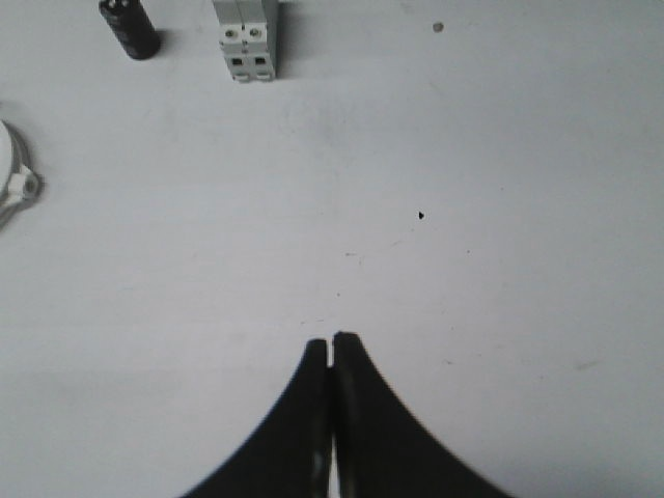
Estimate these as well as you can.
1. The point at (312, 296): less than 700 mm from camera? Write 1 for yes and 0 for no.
1
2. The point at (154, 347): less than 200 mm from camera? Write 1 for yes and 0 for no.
0
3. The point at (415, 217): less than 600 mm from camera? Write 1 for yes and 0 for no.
1
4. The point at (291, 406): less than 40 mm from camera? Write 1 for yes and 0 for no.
0
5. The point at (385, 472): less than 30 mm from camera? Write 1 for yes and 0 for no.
0
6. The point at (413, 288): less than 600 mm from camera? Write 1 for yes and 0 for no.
1
